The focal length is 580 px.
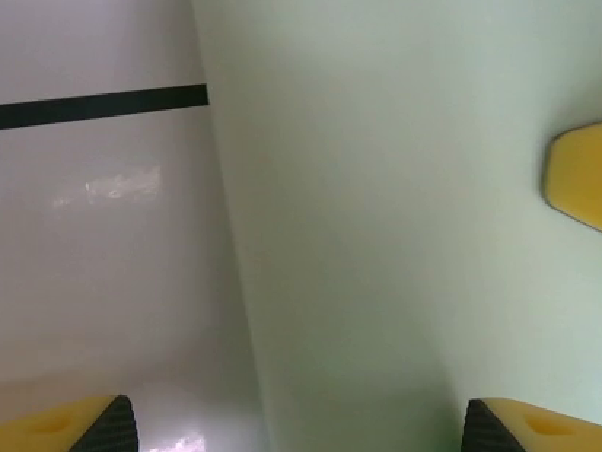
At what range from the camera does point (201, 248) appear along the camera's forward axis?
10.9 centimetres

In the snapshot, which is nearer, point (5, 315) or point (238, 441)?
point (5, 315)

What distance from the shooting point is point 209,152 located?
108 millimetres

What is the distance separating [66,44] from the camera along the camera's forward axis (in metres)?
0.094

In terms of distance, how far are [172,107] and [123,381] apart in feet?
0.164

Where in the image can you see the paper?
(411,150)

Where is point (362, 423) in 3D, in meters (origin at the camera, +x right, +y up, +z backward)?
(0.011, -0.037, -0.108)

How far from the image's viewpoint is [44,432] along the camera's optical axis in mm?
77

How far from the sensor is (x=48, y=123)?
0.306ft

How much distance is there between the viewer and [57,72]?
0.306 feet

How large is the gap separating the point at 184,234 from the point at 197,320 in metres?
0.017

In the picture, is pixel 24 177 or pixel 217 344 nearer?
pixel 24 177

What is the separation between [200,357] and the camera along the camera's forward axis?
4.35 inches

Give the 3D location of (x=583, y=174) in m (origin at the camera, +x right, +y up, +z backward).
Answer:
(0.057, 0.010, -0.116)

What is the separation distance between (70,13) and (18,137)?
22 millimetres

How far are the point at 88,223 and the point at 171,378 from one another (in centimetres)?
3.3

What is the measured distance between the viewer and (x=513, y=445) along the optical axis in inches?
2.94
